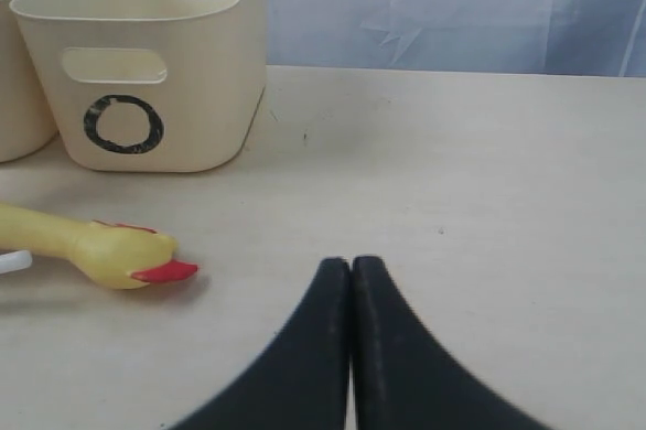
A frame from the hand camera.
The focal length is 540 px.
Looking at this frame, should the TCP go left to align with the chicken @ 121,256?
Yep
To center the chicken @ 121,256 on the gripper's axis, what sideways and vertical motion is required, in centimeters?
It's 14.3 centimeters to the left and 11.3 centimeters down.
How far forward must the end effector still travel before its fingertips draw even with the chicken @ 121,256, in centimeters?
20.3 centimeters ahead.
